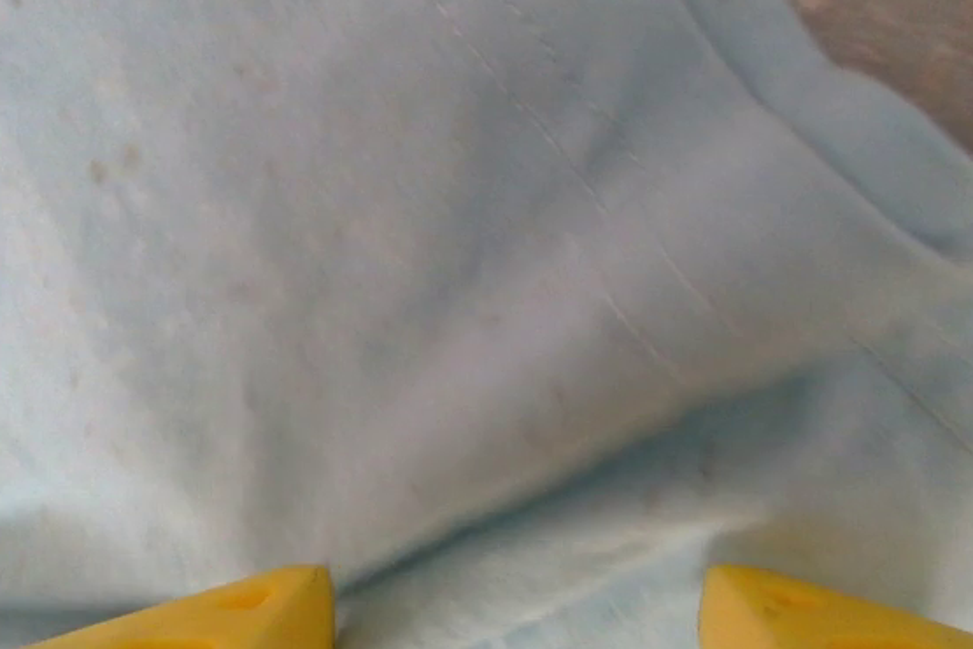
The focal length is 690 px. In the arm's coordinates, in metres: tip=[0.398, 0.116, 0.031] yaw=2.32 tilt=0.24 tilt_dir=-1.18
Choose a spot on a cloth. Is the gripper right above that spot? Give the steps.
Cloth: at (356, 228)
Where the gripper would land: (532, 547)
Error right in the picture ≈ -0.024 m
Error up in the picture ≈ 0.047 m
Picture right, in the arm's axes = (cos(yaw), sin(yaw)) = (cos(2.32), sin(2.32)) = (-0.681, 0.732)
Picture up, in the arm's axes = (-sin(yaw), cos(yaw)) = (-0.732, -0.681)
Move = error right × picture right + error up × picture up = -0.024 × (-0.681, 0.732) + 0.047 × (-0.732, -0.681) = (-0.018, -0.050) m
New position = tip + move = (0.398, 0.116) + (-0.018, -0.050) = (0.380, 0.066) m
Distance to move = √((-0.018)² + (-0.050)²) = 0.053 m
Lined up (within 0.02 m)? 0.053 ≥ 0.02, so no
